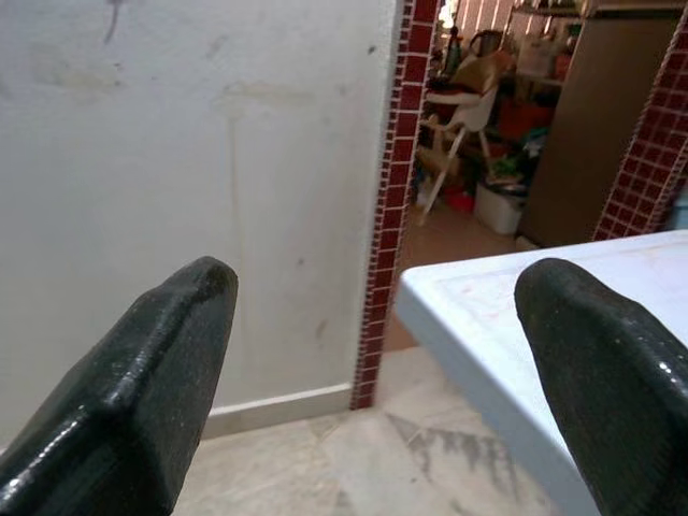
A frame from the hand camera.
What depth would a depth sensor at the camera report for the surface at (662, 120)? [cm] Estimated at 121.5 centimeters.
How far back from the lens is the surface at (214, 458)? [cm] 99.3 centimeters or so.
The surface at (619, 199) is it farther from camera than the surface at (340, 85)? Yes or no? yes
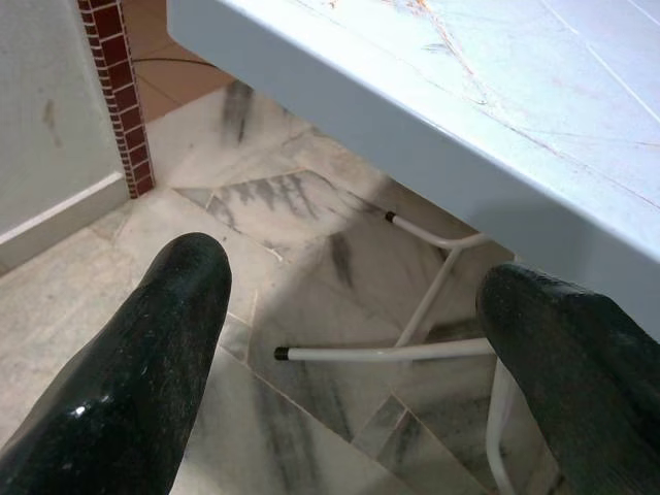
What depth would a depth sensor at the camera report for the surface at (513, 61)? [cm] Estimated at 24.7 centimeters.
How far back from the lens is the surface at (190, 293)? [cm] 7.6 centimeters or so.
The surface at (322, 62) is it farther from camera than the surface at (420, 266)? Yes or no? no
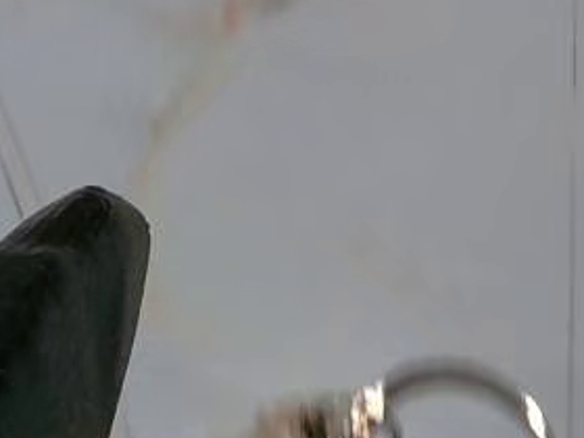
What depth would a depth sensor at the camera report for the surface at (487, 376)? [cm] Estimated at 17.8 centimeters.
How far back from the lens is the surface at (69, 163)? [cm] 22.0 centimeters or so.
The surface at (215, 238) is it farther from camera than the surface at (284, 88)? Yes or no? no
